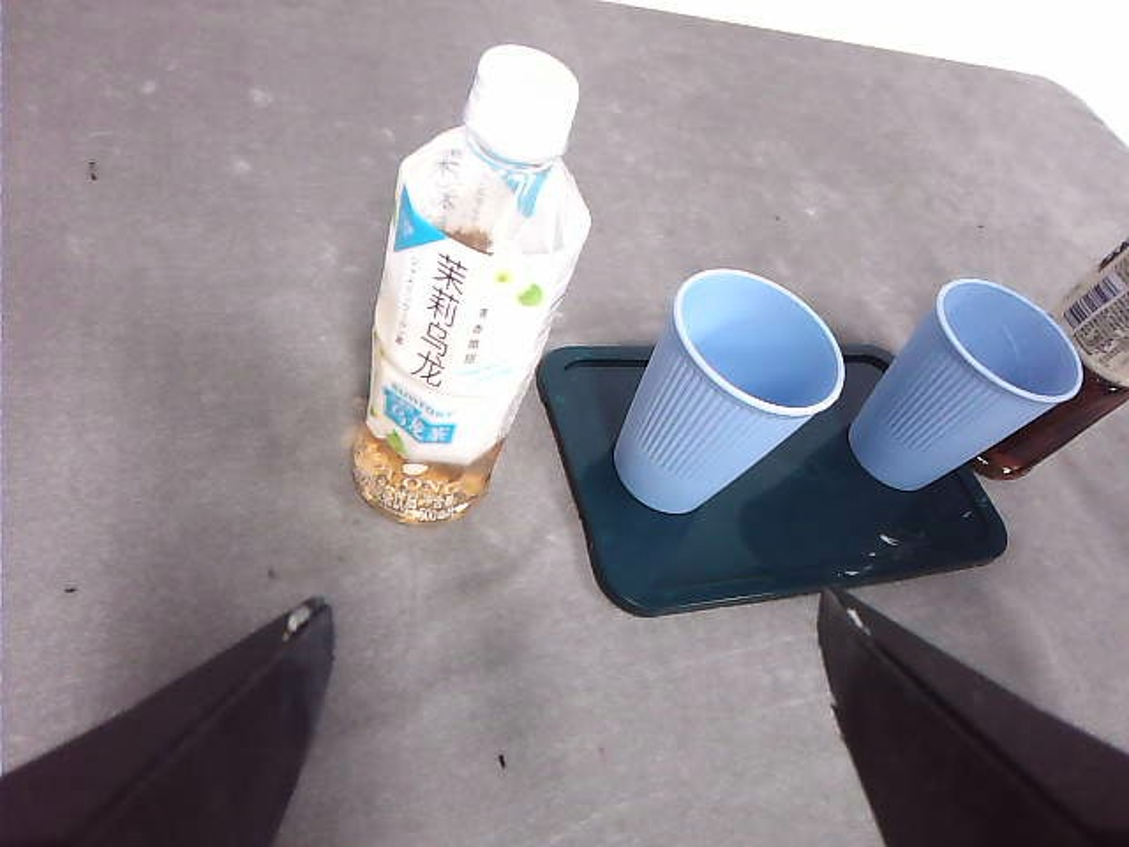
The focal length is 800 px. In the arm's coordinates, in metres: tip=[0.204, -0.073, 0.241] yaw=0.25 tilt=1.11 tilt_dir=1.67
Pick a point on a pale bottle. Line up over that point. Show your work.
Pale bottle: at (463, 300)
Where the gripper would land: below the image
Offset right in the image ~ -0.022 m
Offset up in the image ~ 0.138 m
Image right, in the arm's axes = (cos(yaw), sin(yaw)) = (cos(0.25), sin(0.25)) = (0.969, 0.247)
Image up, in the arm's axes = (-sin(yaw), cos(yaw)) = (-0.247, 0.969)
Move = offset right * image right + offset up * image up = -0.022 * (0.969, 0.247) + 0.138 * (-0.247, 0.969) = (-0.055, 0.128) m
New position = tip + move = (0.204, -0.073) + (-0.055, 0.128) = (0.149, 0.055) m
Length of the move = sqrt((-0.055)**2 + 0.128**2) = 0.139 m
Lined up before the move (within 0.02 m)? 0.139 >= 0.02, so no
